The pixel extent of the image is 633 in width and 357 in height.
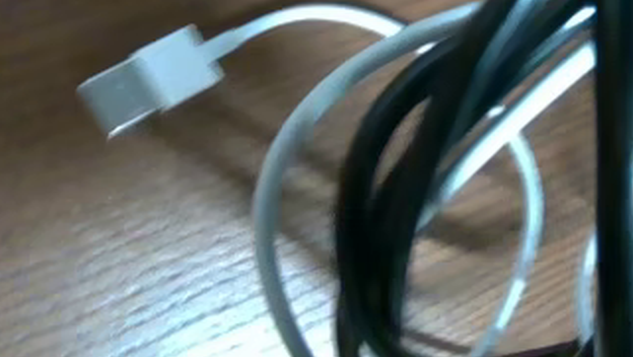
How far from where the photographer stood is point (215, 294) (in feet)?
0.52

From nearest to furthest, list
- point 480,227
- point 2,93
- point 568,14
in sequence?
point 568,14
point 2,93
point 480,227

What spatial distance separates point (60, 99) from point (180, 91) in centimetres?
2.5

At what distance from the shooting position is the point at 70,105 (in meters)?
0.14

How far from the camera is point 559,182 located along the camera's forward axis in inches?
7.37

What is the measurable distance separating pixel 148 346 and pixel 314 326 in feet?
0.13

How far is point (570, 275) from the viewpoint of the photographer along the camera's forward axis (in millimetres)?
192

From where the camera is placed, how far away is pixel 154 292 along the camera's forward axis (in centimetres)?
15.4

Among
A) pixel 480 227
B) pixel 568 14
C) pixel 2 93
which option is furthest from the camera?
pixel 480 227

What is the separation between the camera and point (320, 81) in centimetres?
16.1

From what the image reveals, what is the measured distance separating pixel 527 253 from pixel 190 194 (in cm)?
9.9

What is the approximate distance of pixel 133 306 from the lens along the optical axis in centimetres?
15.3

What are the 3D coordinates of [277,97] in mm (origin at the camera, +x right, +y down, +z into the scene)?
(-9, -20, 159)

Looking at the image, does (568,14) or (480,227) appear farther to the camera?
(480,227)

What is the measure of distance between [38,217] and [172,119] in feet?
0.11

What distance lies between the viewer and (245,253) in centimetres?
16.0

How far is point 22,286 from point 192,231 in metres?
0.04

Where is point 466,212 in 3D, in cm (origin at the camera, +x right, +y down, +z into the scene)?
(4.3, 1.0, 17.8)

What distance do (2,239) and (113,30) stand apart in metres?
0.05

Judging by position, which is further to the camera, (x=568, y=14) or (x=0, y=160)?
(x=0, y=160)

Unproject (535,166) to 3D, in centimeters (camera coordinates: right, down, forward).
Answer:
(6.5, -0.4, 18.4)

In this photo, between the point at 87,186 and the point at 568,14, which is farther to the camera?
the point at 87,186

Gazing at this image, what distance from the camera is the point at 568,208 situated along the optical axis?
0.19 metres
